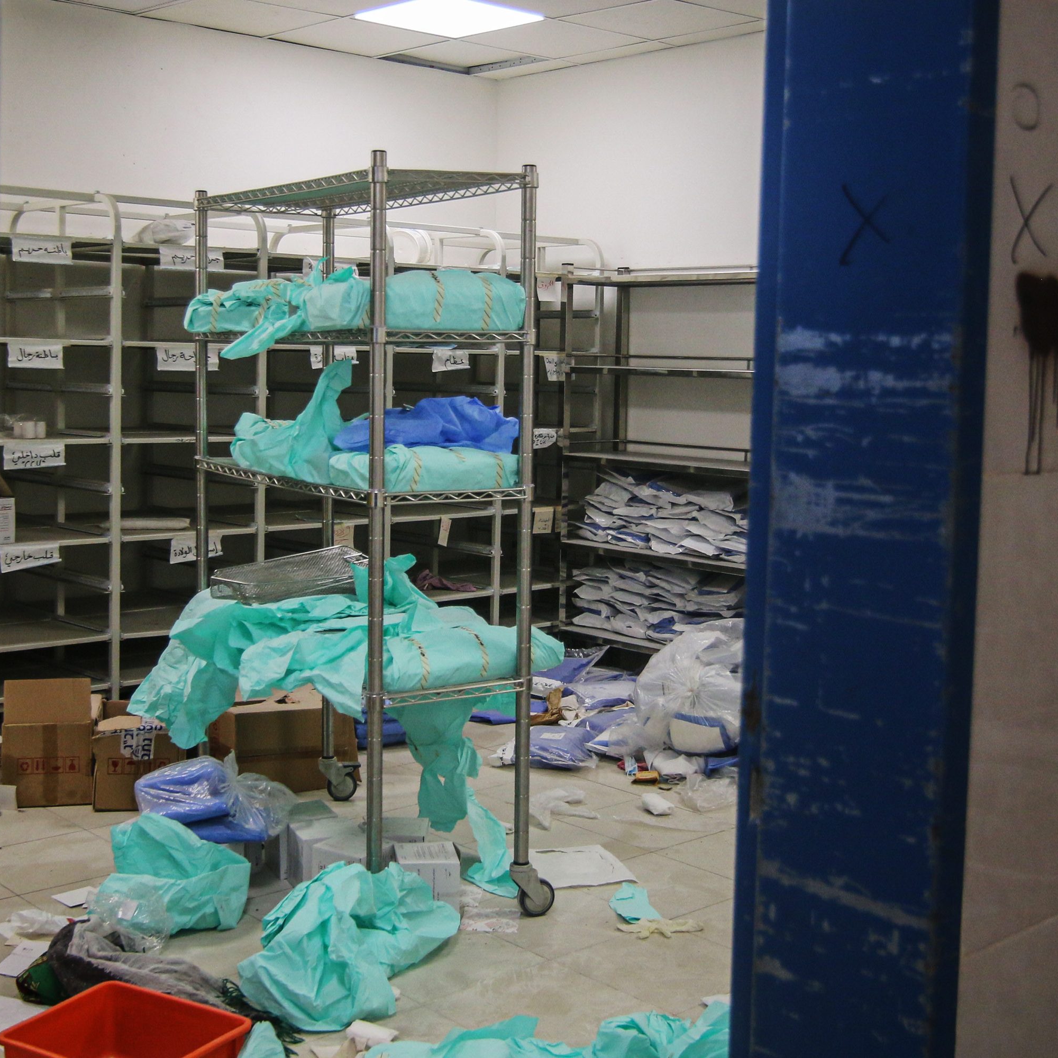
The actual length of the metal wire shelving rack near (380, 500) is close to 1.91 m.
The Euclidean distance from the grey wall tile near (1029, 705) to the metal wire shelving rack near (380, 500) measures 2.49 m.
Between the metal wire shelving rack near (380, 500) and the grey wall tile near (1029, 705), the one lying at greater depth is the metal wire shelving rack.
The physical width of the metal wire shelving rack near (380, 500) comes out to 0.86 m.
